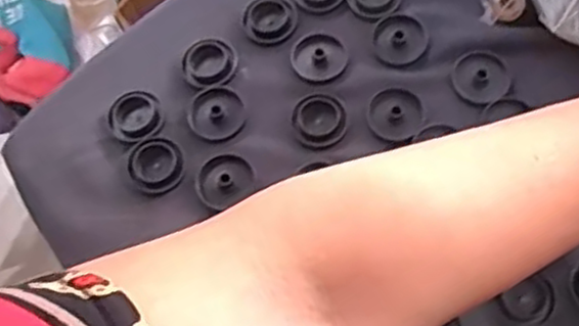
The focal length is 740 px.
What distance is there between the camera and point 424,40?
442 mm

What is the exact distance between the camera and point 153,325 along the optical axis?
231 millimetres

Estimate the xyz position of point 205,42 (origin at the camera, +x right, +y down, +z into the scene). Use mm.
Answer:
(-51, -73, 453)

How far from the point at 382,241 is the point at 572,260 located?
6.59 inches

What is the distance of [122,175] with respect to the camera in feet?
1.443

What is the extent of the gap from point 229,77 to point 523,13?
7.07 inches

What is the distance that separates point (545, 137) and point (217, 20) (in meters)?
0.238

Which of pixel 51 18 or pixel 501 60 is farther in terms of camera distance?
pixel 51 18

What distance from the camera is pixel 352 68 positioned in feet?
1.446

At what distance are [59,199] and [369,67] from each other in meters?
0.198

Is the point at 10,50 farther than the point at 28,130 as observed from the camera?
Yes

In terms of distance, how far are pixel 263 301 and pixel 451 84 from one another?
0.759ft

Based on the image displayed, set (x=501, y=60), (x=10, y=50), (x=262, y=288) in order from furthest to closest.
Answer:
1. (x=10, y=50)
2. (x=501, y=60)
3. (x=262, y=288)

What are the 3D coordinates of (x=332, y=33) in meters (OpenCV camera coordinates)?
(0.027, -0.080, 0.454)

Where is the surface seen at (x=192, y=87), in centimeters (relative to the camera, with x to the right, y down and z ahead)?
(-5.8, -4.6, 45.0)

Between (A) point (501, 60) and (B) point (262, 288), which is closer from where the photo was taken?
(B) point (262, 288)

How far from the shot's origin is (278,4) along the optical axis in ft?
1.520

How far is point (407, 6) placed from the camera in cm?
45.3

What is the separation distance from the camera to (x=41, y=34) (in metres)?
0.933

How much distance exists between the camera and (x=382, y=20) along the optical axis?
451mm

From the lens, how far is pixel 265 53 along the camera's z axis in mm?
454

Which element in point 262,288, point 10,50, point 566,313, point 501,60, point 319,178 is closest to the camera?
point 262,288

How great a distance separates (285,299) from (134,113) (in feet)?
0.728
